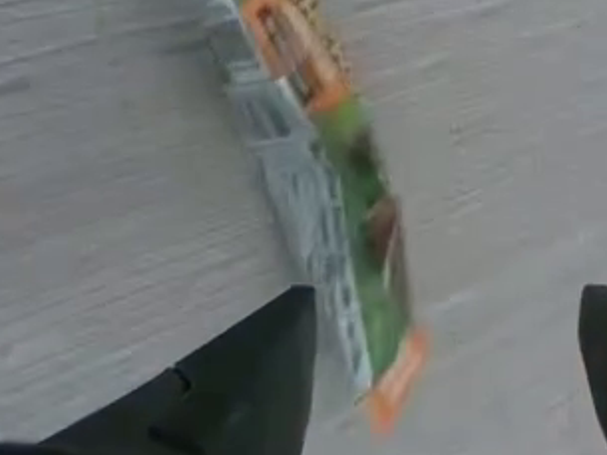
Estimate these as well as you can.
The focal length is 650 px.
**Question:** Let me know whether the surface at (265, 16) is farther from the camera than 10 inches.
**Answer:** No.

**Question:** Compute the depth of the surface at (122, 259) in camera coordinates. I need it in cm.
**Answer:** Roughly 16.7 centimetres.

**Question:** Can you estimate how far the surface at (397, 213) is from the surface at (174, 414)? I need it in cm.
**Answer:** Roughly 13.3 centimetres.

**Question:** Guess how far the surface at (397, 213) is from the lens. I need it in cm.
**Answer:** Roughly 19.1 centimetres.

